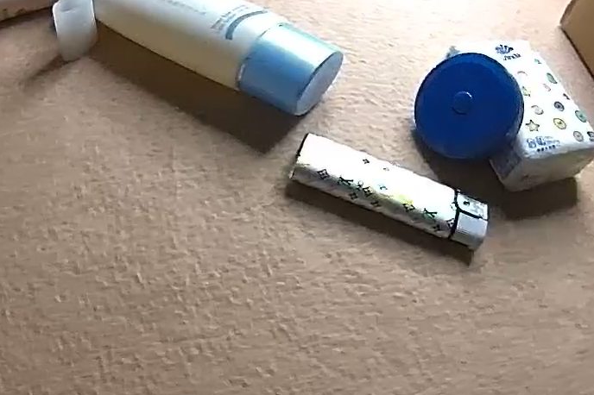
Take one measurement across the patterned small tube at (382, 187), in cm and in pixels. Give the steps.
True size ≈ 8.1 cm
Opposite edges: (299, 154), (486, 228)
Size in the image = √((486 − 299)² + (228 − 154)²) = 201 px
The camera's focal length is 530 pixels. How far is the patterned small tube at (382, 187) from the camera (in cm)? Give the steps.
Distance from the camera = focal length × true size / size in the image = 530 × 8.1 / 201 = 21.4 cm
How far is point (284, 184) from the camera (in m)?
0.209
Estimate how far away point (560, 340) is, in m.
0.208
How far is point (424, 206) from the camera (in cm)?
20.7
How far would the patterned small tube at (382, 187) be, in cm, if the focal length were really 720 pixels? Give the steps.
Distance from the camera = focal length × true size / size in the image = 720 × 8.1 / 201 = 29.0 cm
